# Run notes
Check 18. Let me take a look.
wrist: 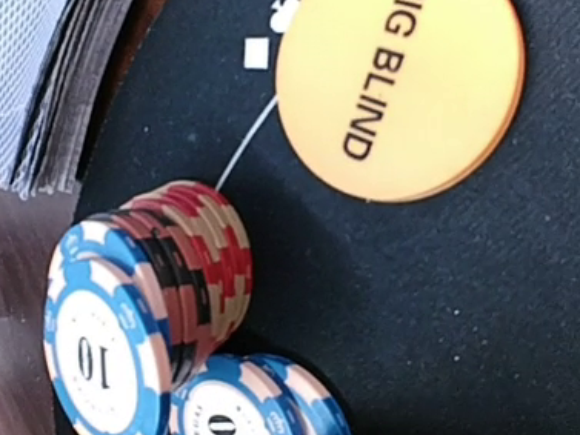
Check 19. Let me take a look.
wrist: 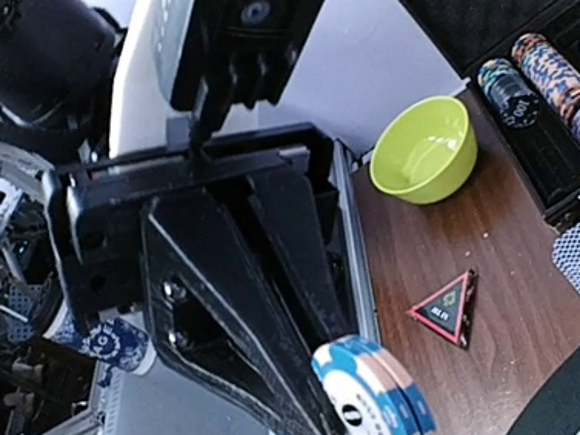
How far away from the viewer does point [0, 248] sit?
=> 129.8 inches
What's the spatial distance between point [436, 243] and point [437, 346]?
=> 4.0 inches
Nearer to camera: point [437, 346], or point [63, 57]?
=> Point [63, 57]
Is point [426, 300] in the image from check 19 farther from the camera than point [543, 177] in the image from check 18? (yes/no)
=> Yes
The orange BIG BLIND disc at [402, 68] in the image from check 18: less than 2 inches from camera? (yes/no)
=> No
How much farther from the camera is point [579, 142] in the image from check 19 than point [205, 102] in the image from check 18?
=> 9.6 inches
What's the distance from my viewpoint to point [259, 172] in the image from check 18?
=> 4.3 inches
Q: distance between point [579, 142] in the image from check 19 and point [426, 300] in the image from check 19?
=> 7.1 inches
